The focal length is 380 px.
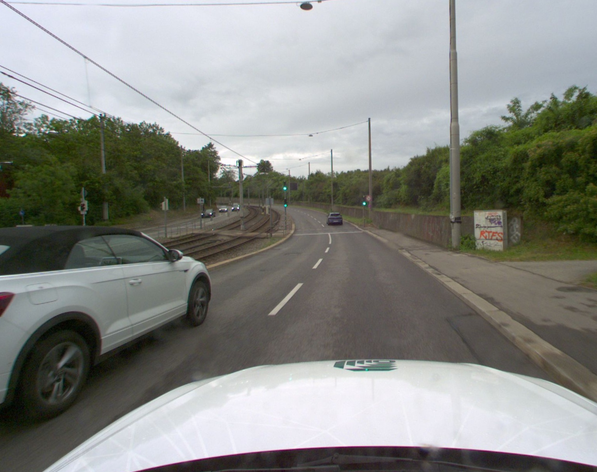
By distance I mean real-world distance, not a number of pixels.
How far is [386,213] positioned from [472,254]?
22.0 metres

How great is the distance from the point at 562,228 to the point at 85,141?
188ft

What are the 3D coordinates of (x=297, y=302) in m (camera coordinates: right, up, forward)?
(0.05, -1.20, 7.17)

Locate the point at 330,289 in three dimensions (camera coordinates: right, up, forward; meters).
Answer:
(0.74, -1.13, 8.15)

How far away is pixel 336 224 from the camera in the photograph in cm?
4333

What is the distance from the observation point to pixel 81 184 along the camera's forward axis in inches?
1613

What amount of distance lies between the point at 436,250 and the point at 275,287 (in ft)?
26.8

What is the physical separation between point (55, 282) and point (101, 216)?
44635 mm

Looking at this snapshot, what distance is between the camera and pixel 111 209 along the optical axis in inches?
1806

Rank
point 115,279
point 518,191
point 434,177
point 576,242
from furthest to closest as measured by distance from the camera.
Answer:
point 434,177
point 518,191
point 576,242
point 115,279

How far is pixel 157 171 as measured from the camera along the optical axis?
185 ft

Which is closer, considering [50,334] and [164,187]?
[50,334]

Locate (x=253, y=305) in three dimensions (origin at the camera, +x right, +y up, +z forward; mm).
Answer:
(-750, -1238, 7149)

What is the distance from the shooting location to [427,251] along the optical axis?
46.2 ft

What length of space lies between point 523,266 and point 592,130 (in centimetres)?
533

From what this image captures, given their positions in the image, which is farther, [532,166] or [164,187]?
[164,187]

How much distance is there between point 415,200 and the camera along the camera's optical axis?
98.8 ft

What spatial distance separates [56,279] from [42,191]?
126 feet

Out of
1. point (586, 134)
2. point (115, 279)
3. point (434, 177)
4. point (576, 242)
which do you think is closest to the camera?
point (115, 279)

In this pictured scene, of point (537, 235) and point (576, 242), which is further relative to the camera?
point (537, 235)

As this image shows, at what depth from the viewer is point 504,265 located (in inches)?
361

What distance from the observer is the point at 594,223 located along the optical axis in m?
10.8

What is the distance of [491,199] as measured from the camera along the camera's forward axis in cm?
1604
